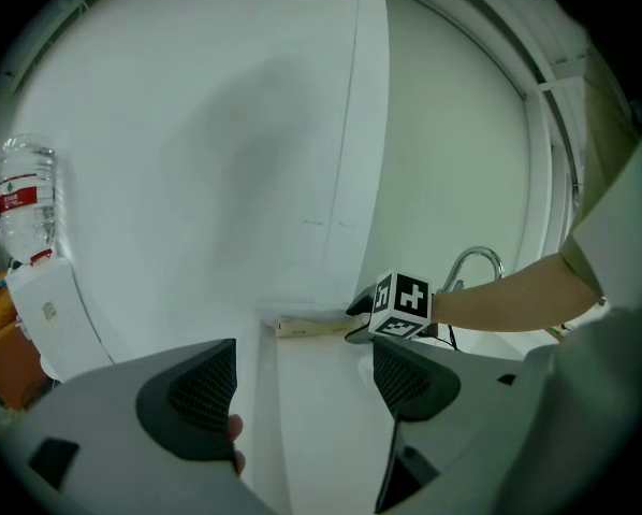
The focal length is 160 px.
Depth ordering question: the surface at (301, 386) in front of the surface at (297, 224) relative to the camera? True or false?
True
Depth ordering question: the surface at (314, 391) in front of the surface at (276, 122) relative to the camera? True or false?
True
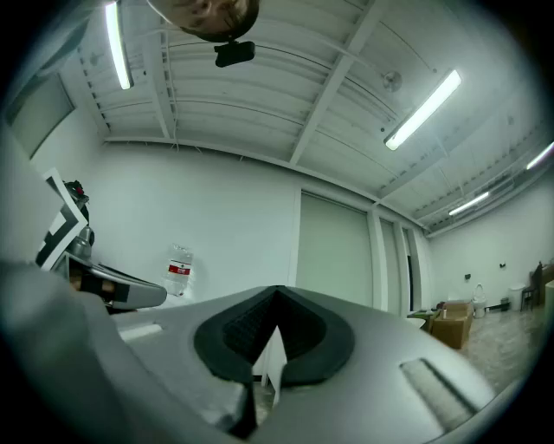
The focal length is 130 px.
Depth ordering question: the surface at (232, 262) in front of the surface at (350, 155) relative to the camera? True or false?
True
Depth ordering question: the surface at (377, 297) in front of the surface at (363, 204) relative to the camera? True or false?
True
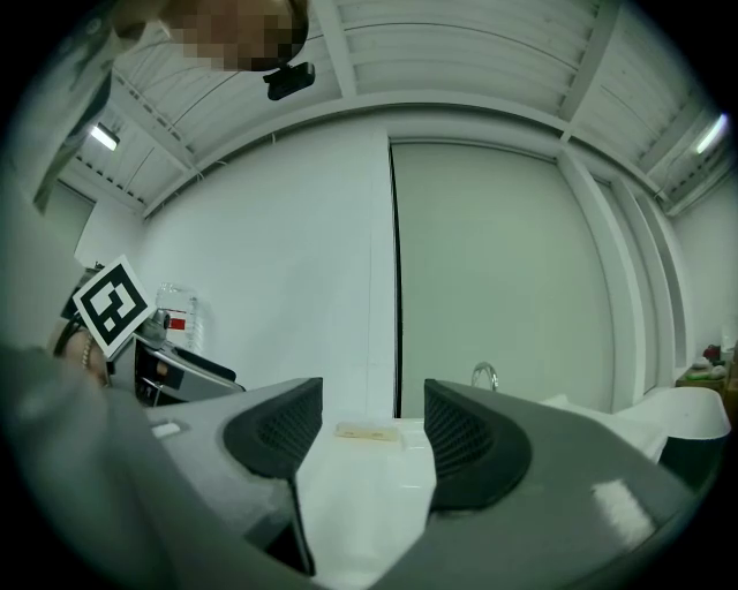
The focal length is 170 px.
Depth ordering question: the surface at (243, 175) in front of the surface at (394, 308) relative to the camera? True or false?
False
Depth ordering question: the surface at (351, 373) in front of the surface at (221, 285) relative to the camera? True or false?
True
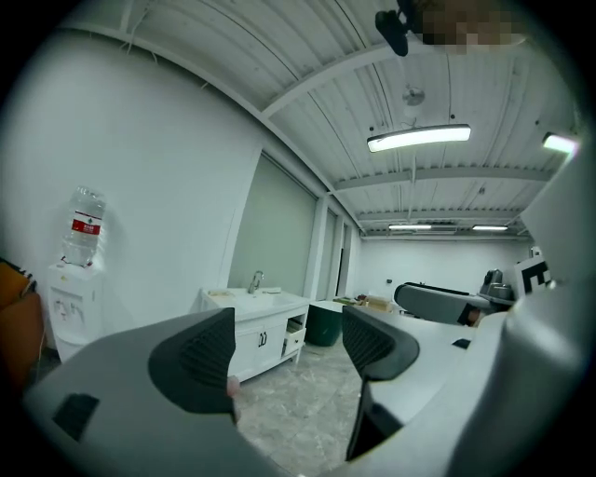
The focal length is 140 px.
Depth ordering question: the surface at (372, 147) in front of the surface at (426, 230) relative to the camera? True or false?
True
Depth ordering question: the surface at (361, 247) in front of the surface at (291, 320) relative to the camera? True or false?
False
